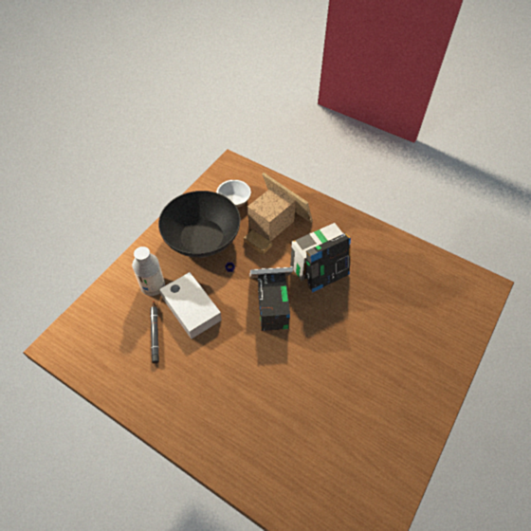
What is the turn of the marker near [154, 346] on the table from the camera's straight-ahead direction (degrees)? 9
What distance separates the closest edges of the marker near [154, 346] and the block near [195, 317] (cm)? 2
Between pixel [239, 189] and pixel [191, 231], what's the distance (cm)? 17
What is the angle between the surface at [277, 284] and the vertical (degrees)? 90
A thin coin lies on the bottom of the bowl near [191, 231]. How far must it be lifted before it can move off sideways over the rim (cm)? 6
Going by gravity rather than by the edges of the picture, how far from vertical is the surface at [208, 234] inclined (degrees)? 90
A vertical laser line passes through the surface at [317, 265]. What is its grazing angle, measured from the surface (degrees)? 13
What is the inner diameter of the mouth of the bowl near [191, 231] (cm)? 18
